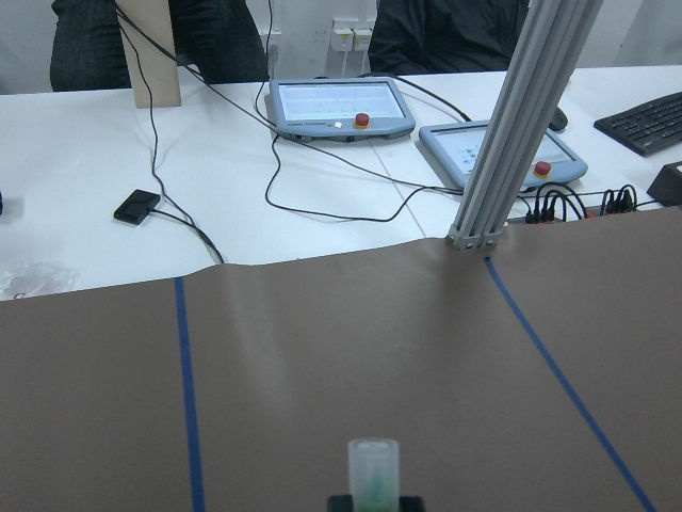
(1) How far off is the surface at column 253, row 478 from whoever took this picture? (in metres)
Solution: around 0.446 m
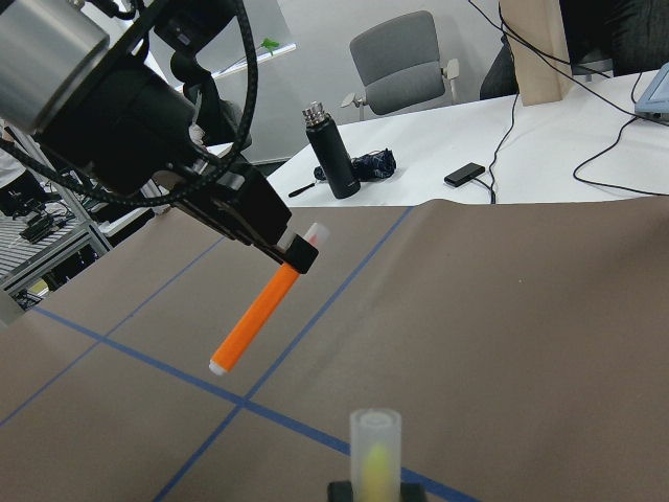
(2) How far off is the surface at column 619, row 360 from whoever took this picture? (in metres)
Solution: around 0.401 m
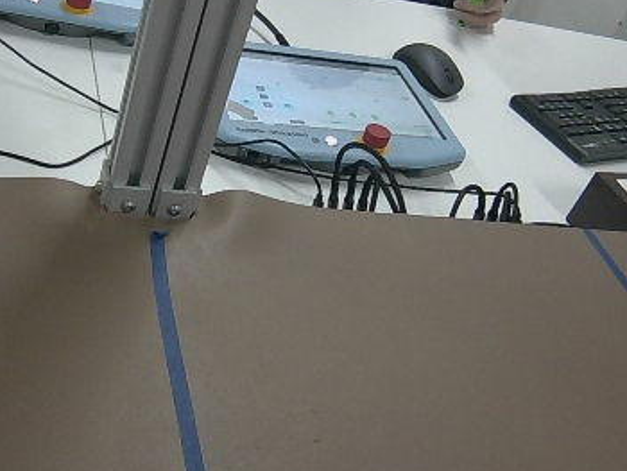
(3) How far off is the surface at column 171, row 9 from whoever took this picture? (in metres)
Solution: around 0.475 m
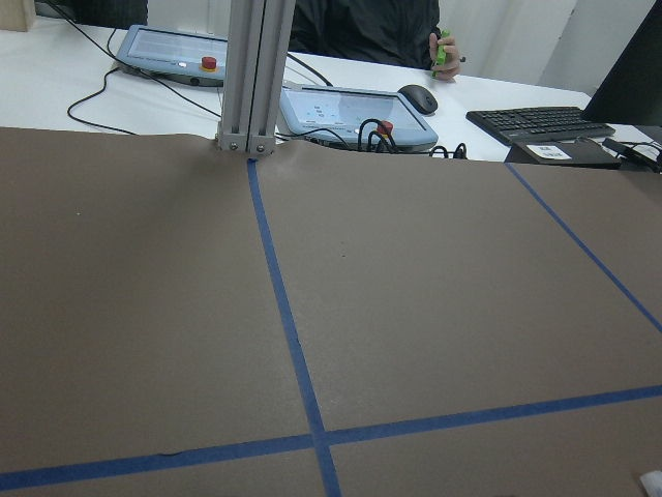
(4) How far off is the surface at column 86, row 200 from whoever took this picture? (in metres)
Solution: around 0.462 m
